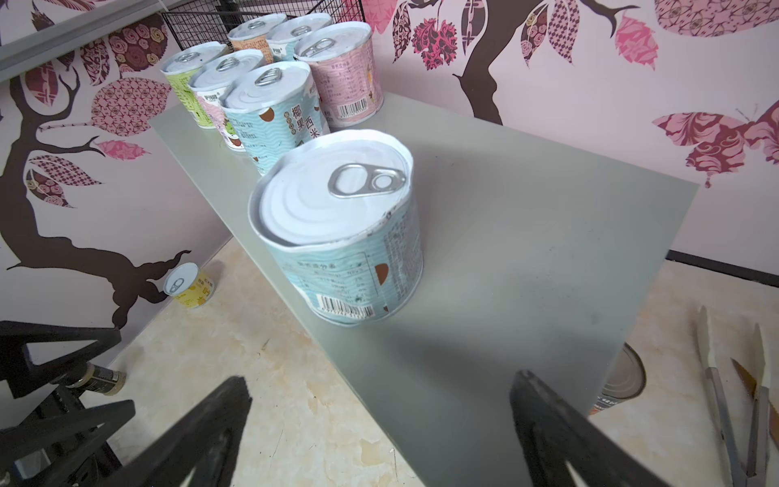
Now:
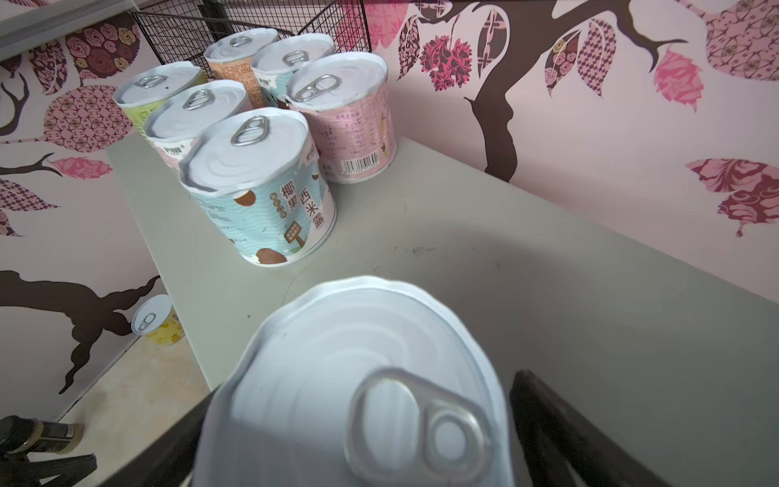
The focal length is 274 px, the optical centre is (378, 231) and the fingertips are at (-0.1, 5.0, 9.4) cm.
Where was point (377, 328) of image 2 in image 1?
[350, 152]
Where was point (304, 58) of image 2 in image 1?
[308, 30]
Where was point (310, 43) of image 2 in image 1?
[313, 21]
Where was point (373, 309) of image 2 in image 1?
[348, 146]
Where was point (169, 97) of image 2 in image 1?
[204, 65]
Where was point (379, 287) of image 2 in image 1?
[353, 138]
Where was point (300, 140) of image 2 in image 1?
[304, 78]
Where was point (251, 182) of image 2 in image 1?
[271, 101]
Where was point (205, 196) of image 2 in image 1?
[238, 114]
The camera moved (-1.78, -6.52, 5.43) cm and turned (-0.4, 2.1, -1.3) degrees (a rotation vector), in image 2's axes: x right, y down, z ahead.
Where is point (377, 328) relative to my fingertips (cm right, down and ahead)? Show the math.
In image 1: (350, 152)
Lens distortion: small
Corrected for the turn = (350, 152) rotated by (0.4, -2.1, 1.3) degrees = (342, 149)
Parallax in y = 149 − 328 = -179 px
Pixels from centre = 149 − 231 = -82 px
Depth = (focal length × move down − pixels from centre × move ahead) / parallax = (274 × (-6.52) − (-82) × 5.43) / (-179) = (-1786.48 − (-445.26)) / (-179) = -1341.22 / (-179) = 7.5 cm
Right of the camera ≈ 0.0 cm
Down from the camera ≈ 2.5 cm
Offset = (right, down, depth) − fingertips = (0.0, 2.5, 7.5) − (-0.1, 5.0, 9.4) = (0.1, -2.5, -1.9) cm
Would closing now pinch that exact spot? no
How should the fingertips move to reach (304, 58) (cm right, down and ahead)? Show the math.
In image 1: (308, 30)
Lens distortion: small, but non-square pixels can throw off triangulation
Depth ≈ 22.8 cm
Right of the camera ≈ -6.1 cm
Down from the camera ≈ -13.5 cm
Offset = (right, down, depth) − fingertips = (-6.1, -13.5, 22.8) − (-0.1, 5.0, 9.4) = (-6.0, -18.5, 13.4) cm
Would closing now pinch that exact spot? no
